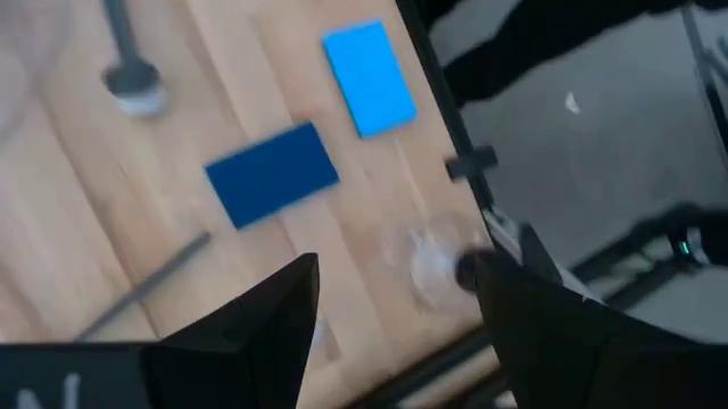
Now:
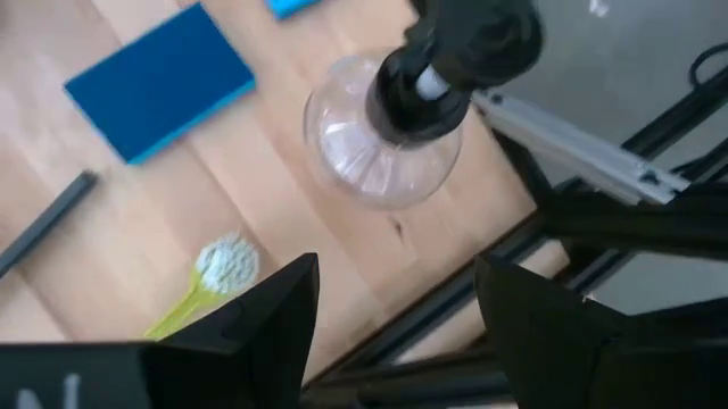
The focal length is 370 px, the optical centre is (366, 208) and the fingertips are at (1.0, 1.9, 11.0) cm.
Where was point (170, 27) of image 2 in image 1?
[287, 139]
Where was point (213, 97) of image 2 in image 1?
[306, 191]
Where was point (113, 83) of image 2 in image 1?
[239, 171]
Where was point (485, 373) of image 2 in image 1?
out of view
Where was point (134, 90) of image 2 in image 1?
[253, 178]
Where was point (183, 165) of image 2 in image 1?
[273, 234]
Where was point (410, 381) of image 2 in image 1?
out of view
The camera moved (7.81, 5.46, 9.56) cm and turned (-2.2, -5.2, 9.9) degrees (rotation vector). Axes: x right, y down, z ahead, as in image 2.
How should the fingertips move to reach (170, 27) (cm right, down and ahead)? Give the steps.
Same point in image 1: (287, 139)
Lens distortion: small
Corrected for the turn = (287, 139) rotated by (2.2, 5.2, -9.9) degrees = (309, 137)
Shift in x = 309 - 170 = 139 px
Pixels from centre = 309 - 366 = -57 px
Depth = (focal length × move right - pixels from centre × move ahead) / shift = (370 × 7.81 - (-57) × 9.56) / 139 = (2889.7 - (-544.92)) / 139 = 3434.62 / 139 = 24.7 cm
Right of the camera ≈ -13.3 cm
Down from the camera ≈ -12.2 cm
From the fingertips = (right, down, depth) - fingertips = (-13.3, -12.2, 24.7) - (1.0, 1.9, 11.0) = (-14.3, -14.1, 13.7) cm
Is that point where the fingertips would close? no
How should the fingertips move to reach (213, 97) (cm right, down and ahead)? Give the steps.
Same point in image 1: (306, 191)
Lens distortion: small
Corrected for the turn = (306, 191) rotated by (2.2, 5.2, -9.9) degrees = (337, 185)
Shift in x = 337 - 213 = 124 px
Pixels from centre = 337 - 366 = -29 px
Depth = (focal length × move right - pixels from centre × move ahead) / shift = (370 × 7.81 - (-29) × 9.56) / 124 = (2889.7 - (-277.24)) / 124 = 3166.94 / 124 = 25.5 cm
Right of the camera ≈ -10.7 cm
Down from the camera ≈ -7.8 cm
From the fingertips = (right, down, depth) - fingertips = (-10.7, -7.8, 25.5) - (1.0, 1.9, 11.0) = (-11.7, -9.7, 14.5) cm
Is that point where the fingertips would close? no
